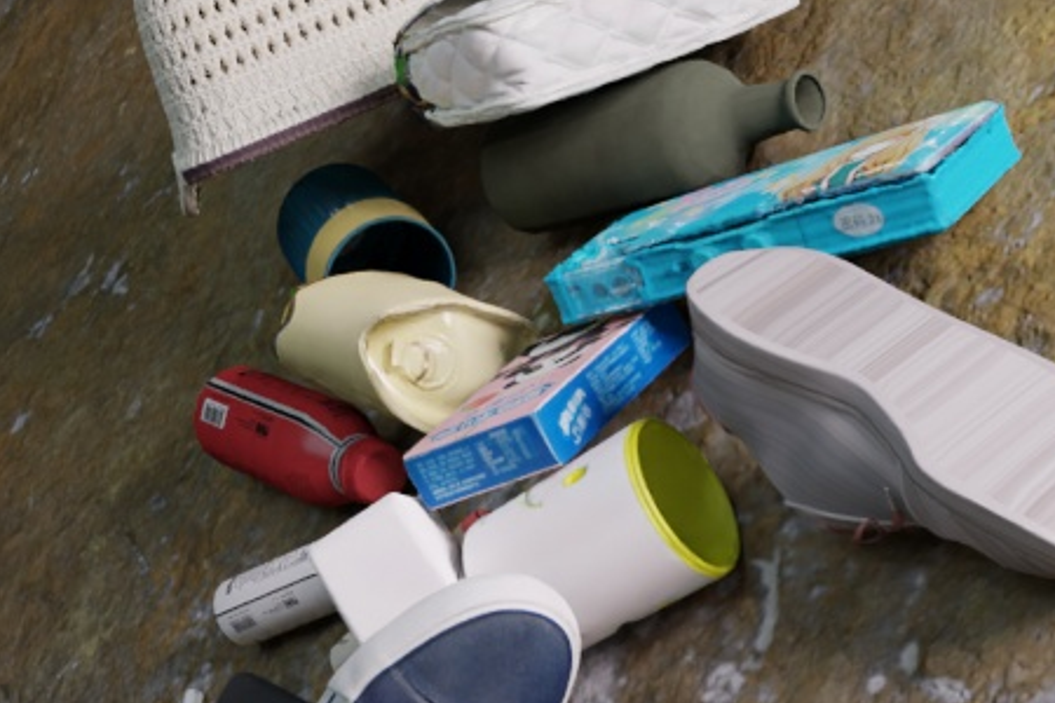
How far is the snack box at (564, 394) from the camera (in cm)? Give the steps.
Edges: (426, 508), (669, 303)
Actual size parallel to the image plane ~ 15.9 cm
Size in pixels = sqrt((669 - 426)**2 + (508 - 303)**2) = 318 px
Focal length ~ 2150 px
Depth = focal length * actual size / size in pixels = 2150 * 15.9 / 318 = 107.5 cm
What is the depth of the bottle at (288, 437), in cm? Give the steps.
Edges: (198, 393), (406, 488)
Actual size parallel to the image plane ~ 13.4 cm
Size in pixels = sqrt((406 - 198)**2 + (488 - 393)**2) = 229 px
Depth = focal length * actual size / size in pixels = 2150 * 13.4 / 229 = 125.8 cm
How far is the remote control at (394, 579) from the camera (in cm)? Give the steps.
Edges: (329, 665), (461, 570)
Actual size parallel to the image plane ~ 8.5 cm
Size in pixels = sqrt((461 - 329)**2 + (665 - 570)**2) = 163 px
Depth = focal length * actual size / size in pixels = 2150 * 8.5 / 163 = 112.1 cm
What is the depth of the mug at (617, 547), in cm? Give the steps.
Edges: (466, 577), (687, 437)
Actual size parallel to the image plane ~ 12.4 cm
Size in pixels = sqrt((687 - 466)**2 + (577 - 437)**2) = 262 px
Depth = focal length * actual size / size in pixels = 2150 * 12.4 / 262 = 101.8 cm
